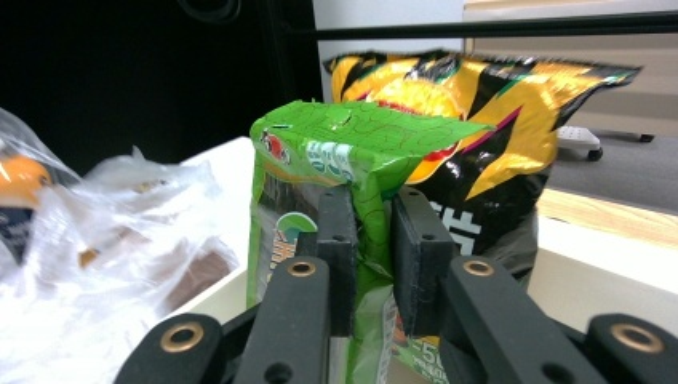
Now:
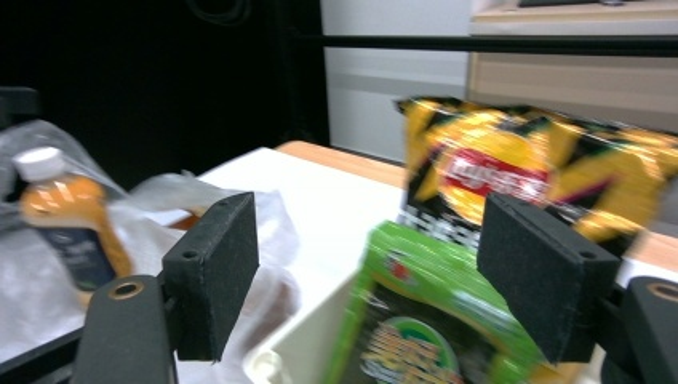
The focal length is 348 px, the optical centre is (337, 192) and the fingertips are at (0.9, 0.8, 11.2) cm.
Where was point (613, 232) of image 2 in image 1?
[515, 174]
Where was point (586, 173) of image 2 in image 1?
[491, 114]
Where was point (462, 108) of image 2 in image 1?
[385, 61]
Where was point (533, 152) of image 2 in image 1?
[442, 97]
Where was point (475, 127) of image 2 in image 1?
[390, 78]
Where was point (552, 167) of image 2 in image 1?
[460, 110]
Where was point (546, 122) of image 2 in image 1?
[456, 65]
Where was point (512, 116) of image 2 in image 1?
[426, 62]
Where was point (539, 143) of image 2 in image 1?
[448, 86]
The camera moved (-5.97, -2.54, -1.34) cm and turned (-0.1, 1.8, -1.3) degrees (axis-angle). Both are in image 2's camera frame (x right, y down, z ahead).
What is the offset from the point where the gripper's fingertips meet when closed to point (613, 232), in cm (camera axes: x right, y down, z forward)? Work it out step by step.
Match in image 1: (515, 174)
Lens distortion: small
With the camera's turn undone = (515, 174) rotated by (0.1, -1.8, 1.3) degrees = (502, 178)
Shift in x = 502 − 613 = -111 px
Pixels from centre = 502 − 337 = 165 px
Depth = (focal length × move right − pixels from centre × move ahead) / shift = (348 × (-5.97) − 165 × (-1.34)) / (-111) = (-2077.56 − (-221.1)) / (-111) = -1856.46 / (-111) = 16.7 cm
Right of the camera ≈ 13.4 cm
Down from the camera ≈ 2.0 cm
Offset = (right, down, depth) − fingertips = (13.4, 2.0, 16.7) − (0.9, 0.8, 11.2) = (12.5, 1.2, 5.5) cm
If I closed now, would that point be between the fingertips? no
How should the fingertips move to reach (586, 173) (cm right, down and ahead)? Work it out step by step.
Match in image 1: (491, 114)
Lens distortion: small
With the camera's turn undone = (491, 114) rotated by (0.1, -1.8, 1.3) degrees = (480, 118)
Shift in x = 480 − 586 = -106 px
Pixels from centre = 480 − 337 = 143 px
Depth = (focal length × move right − pixels from centre × move ahead) / shift = (348 × (-5.97) − 143 × (-1.34)) / (-106) = (-2077.56 − (-191.62)) / (-106) = -1885.94 / (-106) = 17.8 cm
Right of the camera ≈ 12.9 cm
Down from the camera ≈ -1.0 cm
Offset = (right, down, depth) − fingertips = (12.9, -1.0, 17.8) − (0.9, 0.8, 11.2) = (12.0, -1.8, 6.6) cm
If I closed now, would that point be between the fingertips? no
